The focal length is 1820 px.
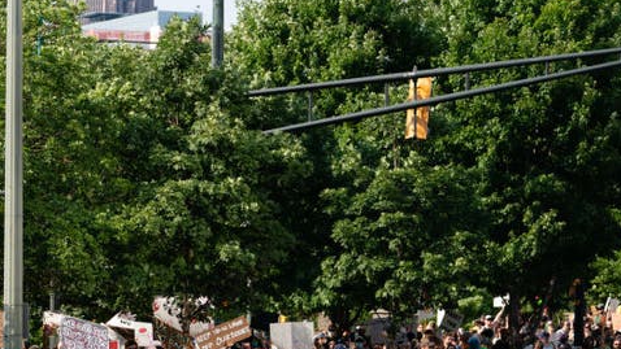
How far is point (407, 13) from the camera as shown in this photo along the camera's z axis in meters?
50.4

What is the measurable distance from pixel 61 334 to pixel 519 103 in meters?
24.7

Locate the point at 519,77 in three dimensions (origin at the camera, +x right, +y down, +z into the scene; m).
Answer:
(5.35, -2.51, 47.10)

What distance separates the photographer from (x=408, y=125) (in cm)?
3123

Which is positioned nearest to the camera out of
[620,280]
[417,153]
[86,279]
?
[86,279]

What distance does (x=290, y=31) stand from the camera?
165 feet

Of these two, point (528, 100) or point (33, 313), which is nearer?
point (33, 313)

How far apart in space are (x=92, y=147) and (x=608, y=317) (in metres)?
37.5

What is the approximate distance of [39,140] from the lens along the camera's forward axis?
32.5 metres

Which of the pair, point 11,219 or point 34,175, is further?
point 34,175

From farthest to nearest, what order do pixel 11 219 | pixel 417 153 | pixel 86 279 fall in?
pixel 417 153 > pixel 86 279 > pixel 11 219

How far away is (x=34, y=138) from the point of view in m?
32.5

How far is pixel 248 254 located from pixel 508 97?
18.3m

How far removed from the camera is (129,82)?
105ft

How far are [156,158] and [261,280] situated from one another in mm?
4746

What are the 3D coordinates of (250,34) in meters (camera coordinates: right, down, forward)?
(-1.70, -3.96, 51.24)

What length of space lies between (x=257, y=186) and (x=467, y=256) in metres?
5.04

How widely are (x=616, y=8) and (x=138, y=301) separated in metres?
28.3

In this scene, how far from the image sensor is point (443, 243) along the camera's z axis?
118ft

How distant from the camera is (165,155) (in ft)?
100

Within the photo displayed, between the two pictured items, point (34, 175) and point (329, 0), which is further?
point (329, 0)

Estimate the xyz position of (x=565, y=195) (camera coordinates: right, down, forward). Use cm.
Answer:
(657, 53, 4739)

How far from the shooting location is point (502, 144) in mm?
47188
